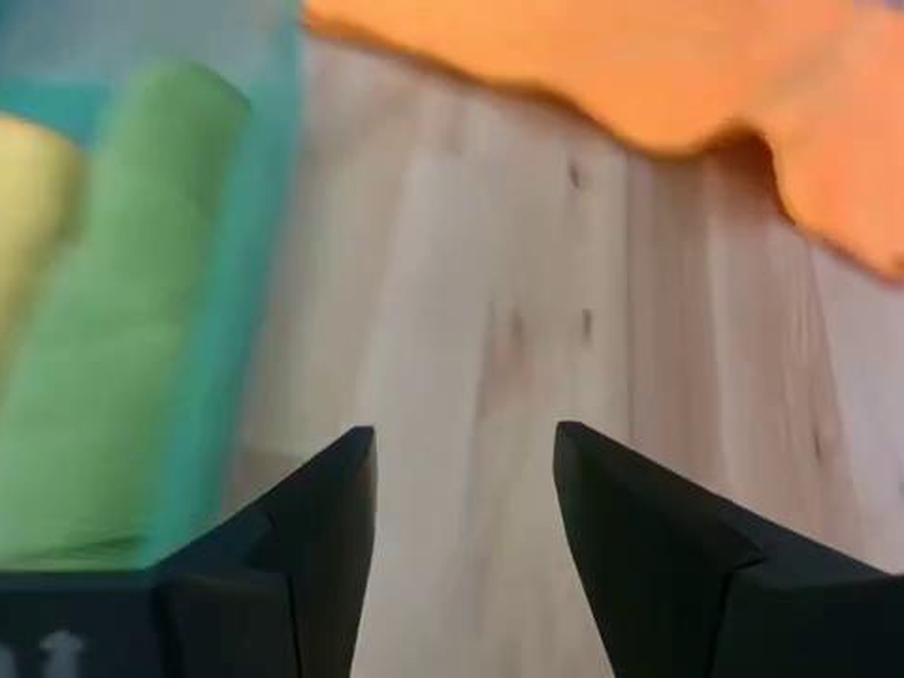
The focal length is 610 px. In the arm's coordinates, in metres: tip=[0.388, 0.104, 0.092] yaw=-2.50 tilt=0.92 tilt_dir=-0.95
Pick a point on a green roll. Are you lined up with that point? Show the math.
Green roll: at (100, 339)
Spot straight below the gripper: (434, 569)
Offset right in the image ~ -0.091 m
Offset up in the image ~ 0.045 m
Image right, in the arm's axes = (cos(yaw), sin(yaw)) = (cos(-2.50), sin(-2.50)) = (-0.801, -0.598)
Image up, in the arm's axes = (-sin(yaw), cos(yaw)) = (0.598, -0.801)
Move = offset right * image right + offset up * image up = -0.091 * (-0.801, -0.598) + 0.045 * (0.598, -0.801) = (0.100, 0.018) m
New position = tip + move = (0.388, 0.104) + (0.100, 0.018) = (0.488, 0.122) m
Distance to move = sqrt(0.100**2 + 0.018**2) = 0.102 m
Lined up (within 0.02 m)? 0.102 >= 0.02, so no
